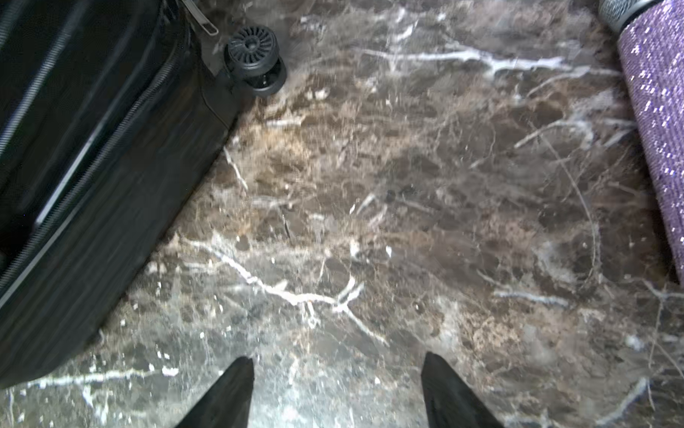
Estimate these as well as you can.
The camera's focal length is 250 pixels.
<question>distance from the surface at (419, 174) to the surface at (594, 402), in centimeters? Roughly is fine. Answer in JSON.</question>
<answer>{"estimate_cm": 19}</answer>
<question>Find the distance between the surface at (630, 222) and the camera. Measure in centimeters. Roughly is fine. Answer in JSON.</question>
<answer>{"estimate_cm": 19}</answer>
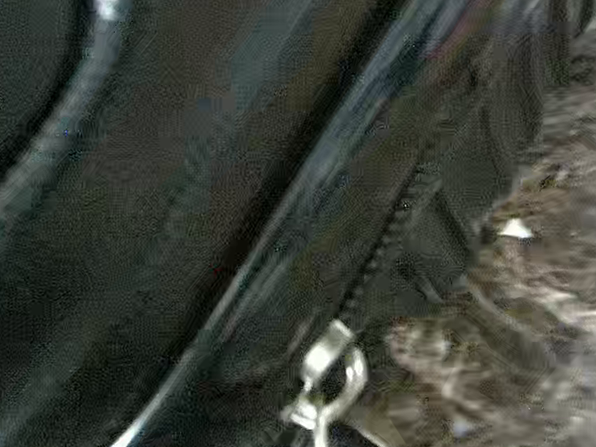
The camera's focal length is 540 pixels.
<question>distance from the surface at (555, 391) to the surface at (414, 323), in centimeters? Roughly is fine. Answer in JSON.</question>
<answer>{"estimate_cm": 4}</answer>
<question>Find the distance between the surface at (428, 379) and the camera. Measure in centimeters. Roughly is fine. Answer in JSON.</question>
<answer>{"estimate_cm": 17}</answer>
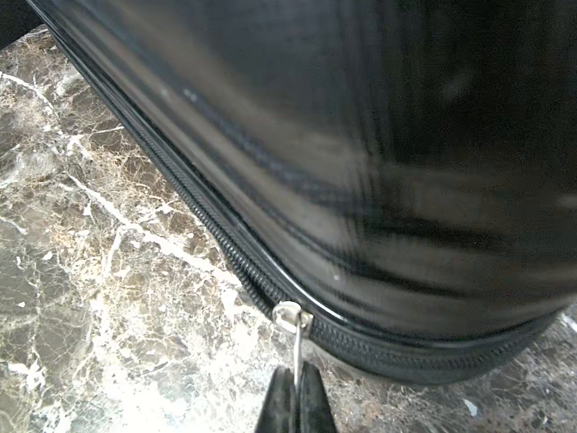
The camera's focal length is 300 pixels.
<question>distance from the surface at (94, 172) to the surface at (83, 380), in centimeters? Roughly is fine. Answer in JSON.</question>
<answer>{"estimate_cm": 17}</answer>
<question>Find the distance between the surface at (408, 405) and the camera. Measure in centimeters. Roughly is fine. Answer in JSON.</question>
<answer>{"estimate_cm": 18}</answer>
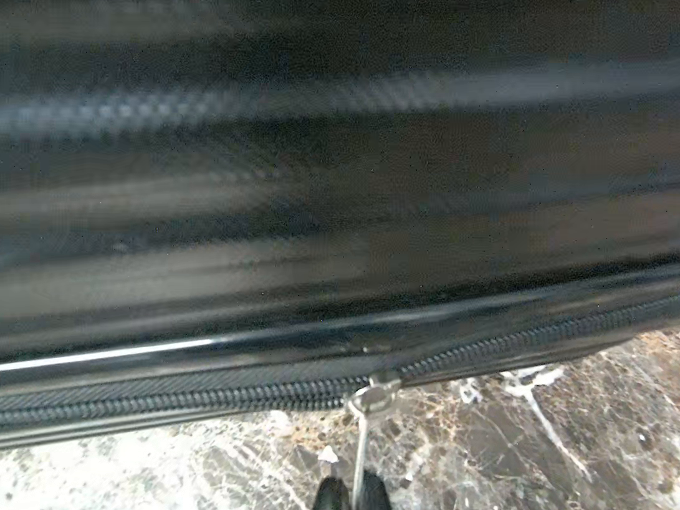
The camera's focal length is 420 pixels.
<question>distance from the surface at (171, 461) to the surface at (671, 448), in centimeters? Roughly is fine. Answer in JSON.</question>
<answer>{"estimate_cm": 25}</answer>
<question>Find the distance between the surface at (371, 451) and the camera. Measure in centimeters. Roughly is fine. Answer in JSON.</question>
<answer>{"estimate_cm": 20}</answer>
